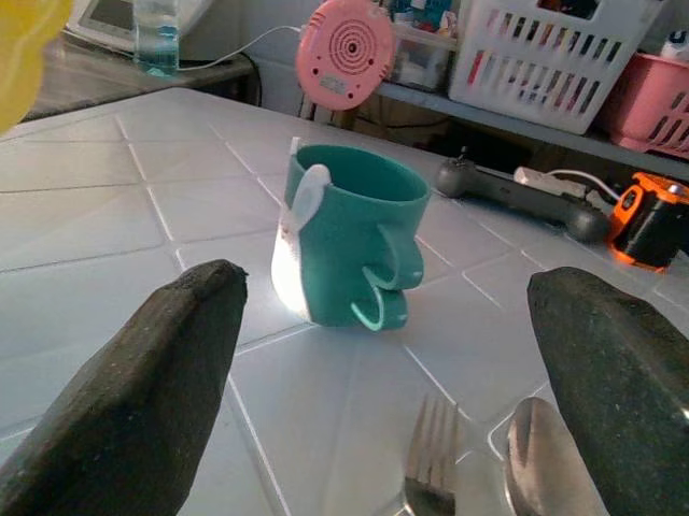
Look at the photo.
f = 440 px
**Question:** Is pixel (x=159, y=459) more distant from the camera than 30 millimeters?
**Answer:** Yes

**Question:** Estimate the distance between the camera and pixel (x=153, y=213). [millimetres]
**Answer:** 336

**Question:** Guess how far pixel (x=304, y=278) is from the lens. [millimetres]
**Answer:** 235

**Question:** Is pixel (x=473, y=423) more in the foreground than pixel (x=226, y=459)?
**Answer:** No

**Question:** does the camera sit more than 1000 millimeters from pixel (x=441, y=45)
**Answer:** No

**Question:** For this image, determine the depth of pixel (x=436, y=442). [millimetres]
**Answer:** 207

**Question:** What's the distance between pixel (x=436, y=442) and pixel (x=159, y=459) (millimetres)?
**Answer:** 173

**Question:** What's the distance between pixel (x=226, y=459) and pixel (x=304, y=278) (millimetres)?
**Answer:** 95

